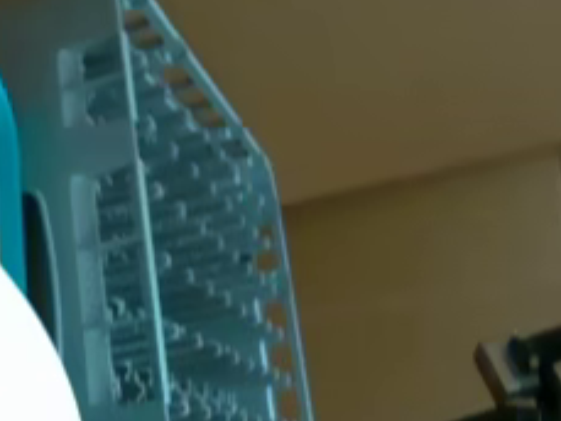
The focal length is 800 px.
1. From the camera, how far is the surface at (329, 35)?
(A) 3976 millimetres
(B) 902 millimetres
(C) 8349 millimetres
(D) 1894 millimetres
(B)
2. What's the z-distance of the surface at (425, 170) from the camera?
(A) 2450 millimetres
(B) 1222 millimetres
(B)
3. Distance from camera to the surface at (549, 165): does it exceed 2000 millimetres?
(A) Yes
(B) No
(B)
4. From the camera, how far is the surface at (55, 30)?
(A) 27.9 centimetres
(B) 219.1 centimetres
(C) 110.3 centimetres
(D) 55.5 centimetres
(D)
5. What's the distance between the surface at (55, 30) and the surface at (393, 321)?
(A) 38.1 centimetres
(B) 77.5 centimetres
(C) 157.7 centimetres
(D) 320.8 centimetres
(B)
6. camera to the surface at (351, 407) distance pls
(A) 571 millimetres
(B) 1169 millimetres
(B)
